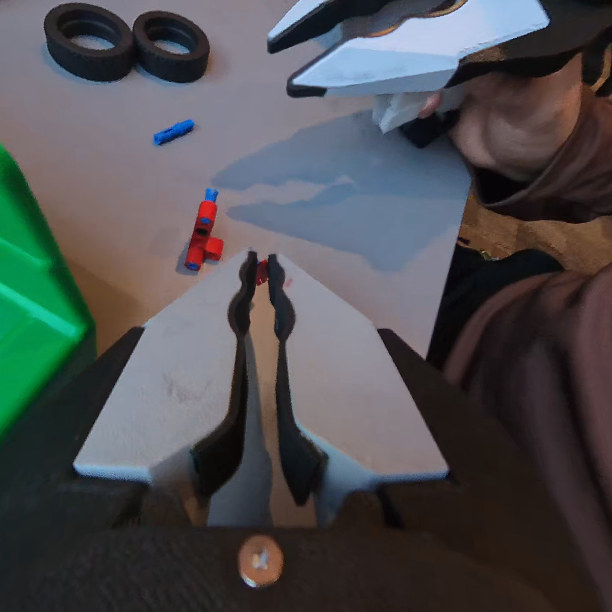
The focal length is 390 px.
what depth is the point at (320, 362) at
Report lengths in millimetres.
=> 87 millimetres
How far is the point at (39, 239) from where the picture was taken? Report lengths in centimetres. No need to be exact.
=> 7 centimetres
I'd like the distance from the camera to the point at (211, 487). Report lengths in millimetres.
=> 73 millimetres
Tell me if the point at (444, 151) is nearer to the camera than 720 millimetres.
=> Yes
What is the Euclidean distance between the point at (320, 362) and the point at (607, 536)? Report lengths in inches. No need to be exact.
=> 7 inches
